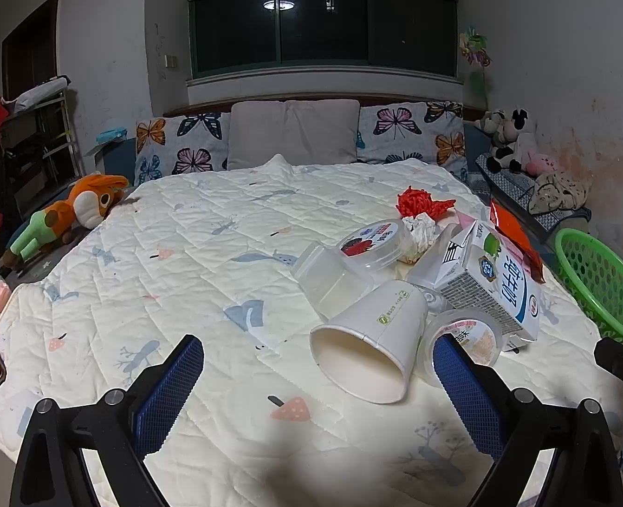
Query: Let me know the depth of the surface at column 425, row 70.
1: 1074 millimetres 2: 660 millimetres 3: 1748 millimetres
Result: 3
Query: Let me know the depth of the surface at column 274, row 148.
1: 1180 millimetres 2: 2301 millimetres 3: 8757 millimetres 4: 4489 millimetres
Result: 1
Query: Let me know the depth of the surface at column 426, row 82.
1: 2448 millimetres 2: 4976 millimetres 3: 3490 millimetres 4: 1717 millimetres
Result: 4
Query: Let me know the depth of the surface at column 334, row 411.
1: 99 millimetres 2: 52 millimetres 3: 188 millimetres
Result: 3
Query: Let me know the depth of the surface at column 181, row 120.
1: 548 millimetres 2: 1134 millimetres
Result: 2
